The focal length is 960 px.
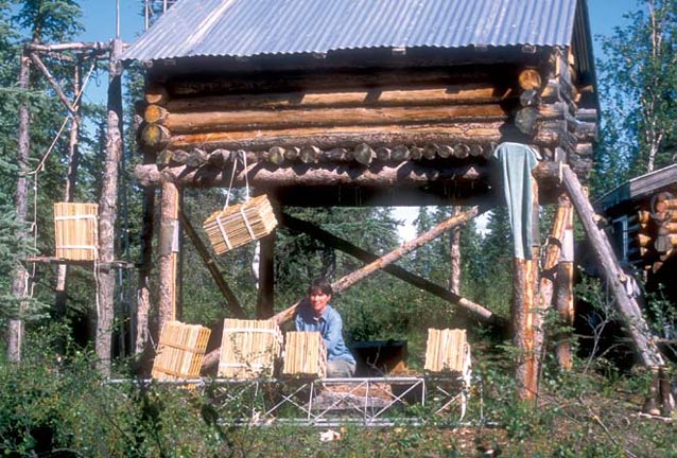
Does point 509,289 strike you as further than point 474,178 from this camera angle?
Yes

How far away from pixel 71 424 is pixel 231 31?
579 centimetres

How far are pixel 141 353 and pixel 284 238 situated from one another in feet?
32.1

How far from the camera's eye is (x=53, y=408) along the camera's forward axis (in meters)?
8.44

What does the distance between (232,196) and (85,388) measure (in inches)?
933

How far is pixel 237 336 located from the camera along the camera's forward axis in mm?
10219

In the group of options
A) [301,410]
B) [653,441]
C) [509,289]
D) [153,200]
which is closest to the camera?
[653,441]

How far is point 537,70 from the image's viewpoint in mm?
10602

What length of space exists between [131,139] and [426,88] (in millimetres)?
21022

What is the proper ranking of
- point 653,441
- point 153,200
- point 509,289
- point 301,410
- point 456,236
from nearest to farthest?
point 653,441 → point 301,410 → point 153,200 → point 509,289 → point 456,236

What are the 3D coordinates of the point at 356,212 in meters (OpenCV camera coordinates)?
(0.58, -0.55, 32.09)

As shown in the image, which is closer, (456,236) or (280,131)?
(280,131)

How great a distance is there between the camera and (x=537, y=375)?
10.1 meters

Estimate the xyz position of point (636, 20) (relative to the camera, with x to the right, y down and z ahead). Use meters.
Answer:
(8.66, -6.07, 28.00)

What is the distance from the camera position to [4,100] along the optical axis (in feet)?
42.8

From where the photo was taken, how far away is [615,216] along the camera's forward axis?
18859mm

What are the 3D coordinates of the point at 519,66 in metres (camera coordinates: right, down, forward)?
(2.02, -1.82, 10.73)

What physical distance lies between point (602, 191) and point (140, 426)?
76.8ft

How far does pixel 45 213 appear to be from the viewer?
70.3ft

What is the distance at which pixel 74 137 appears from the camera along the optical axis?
13680mm

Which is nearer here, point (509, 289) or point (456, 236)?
point (509, 289)

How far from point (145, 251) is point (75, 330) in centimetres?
582

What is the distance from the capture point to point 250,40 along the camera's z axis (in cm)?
1156
